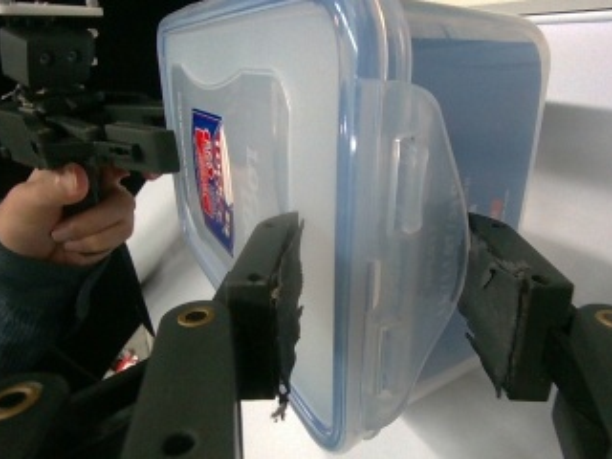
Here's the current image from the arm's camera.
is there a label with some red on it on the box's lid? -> yes, there is
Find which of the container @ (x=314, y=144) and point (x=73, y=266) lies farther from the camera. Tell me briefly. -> Of the two, the container @ (x=314, y=144) and point (x=73, y=266), the farther is point (x=73, y=266).
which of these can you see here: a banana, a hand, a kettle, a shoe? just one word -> hand
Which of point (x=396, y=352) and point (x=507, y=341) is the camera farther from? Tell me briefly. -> From the camera's viewpoint, the farther of point (x=396, y=352) and point (x=507, y=341) is point (x=396, y=352).
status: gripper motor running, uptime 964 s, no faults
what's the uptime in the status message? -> it's 964 s
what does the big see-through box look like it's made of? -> it looks like it's made of clear plastic.
